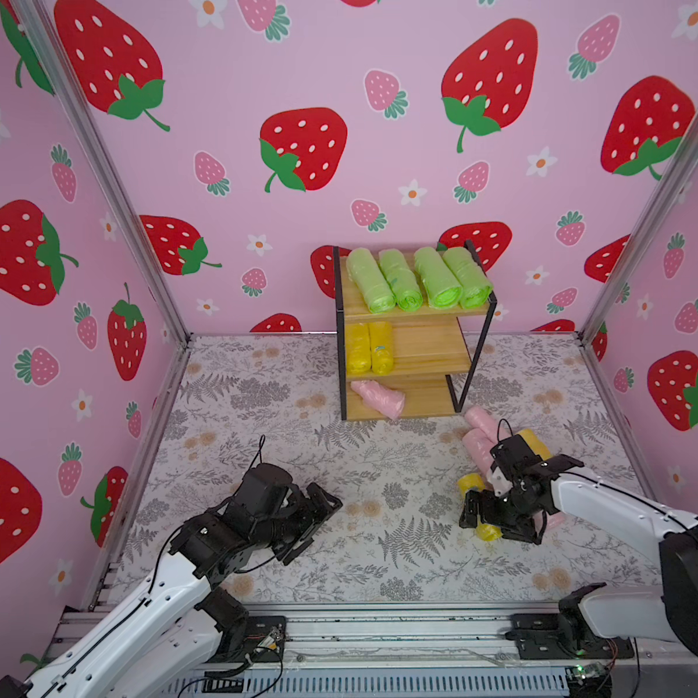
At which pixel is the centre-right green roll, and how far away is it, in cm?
(473, 287), 77.2 cm
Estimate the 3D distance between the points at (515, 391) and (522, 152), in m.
0.558
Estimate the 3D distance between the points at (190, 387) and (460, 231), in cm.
79.5
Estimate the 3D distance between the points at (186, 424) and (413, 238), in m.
0.721
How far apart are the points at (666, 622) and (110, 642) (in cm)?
60.4
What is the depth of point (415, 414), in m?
1.058
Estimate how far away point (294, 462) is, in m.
0.978
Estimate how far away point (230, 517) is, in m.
0.589
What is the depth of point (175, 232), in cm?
101.3
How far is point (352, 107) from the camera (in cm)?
82.9
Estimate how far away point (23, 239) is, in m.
0.696
